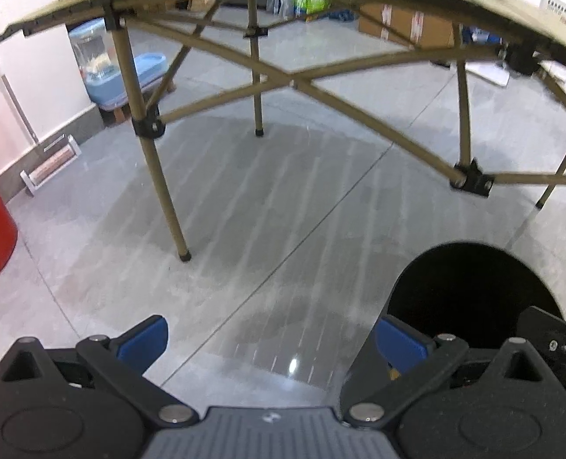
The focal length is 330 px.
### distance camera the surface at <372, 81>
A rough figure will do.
45 in.

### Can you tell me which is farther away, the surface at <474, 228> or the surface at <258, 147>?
The surface at <258, 147>.

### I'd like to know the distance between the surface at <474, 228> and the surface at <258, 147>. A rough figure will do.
23 in.

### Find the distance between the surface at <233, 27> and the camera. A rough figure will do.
21 in.

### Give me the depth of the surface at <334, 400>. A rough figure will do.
18 in.

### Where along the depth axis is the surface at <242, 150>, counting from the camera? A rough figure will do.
33 in.

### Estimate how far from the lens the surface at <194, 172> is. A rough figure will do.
31 in.

